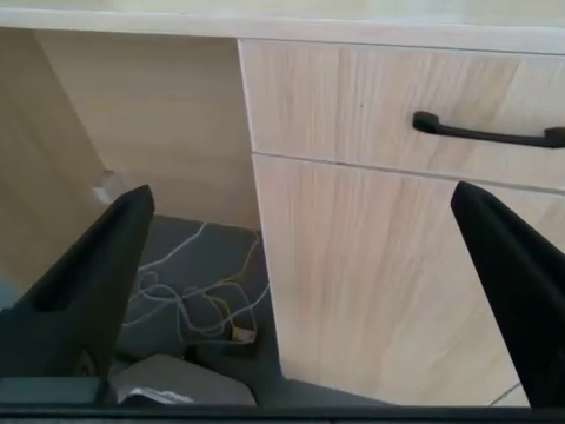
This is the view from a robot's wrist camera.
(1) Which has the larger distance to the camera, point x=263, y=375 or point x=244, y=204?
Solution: point x=244, y=204
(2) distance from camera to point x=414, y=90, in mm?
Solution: 339 mm
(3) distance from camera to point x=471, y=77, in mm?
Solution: 319 mm
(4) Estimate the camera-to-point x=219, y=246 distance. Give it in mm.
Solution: 1300 mm
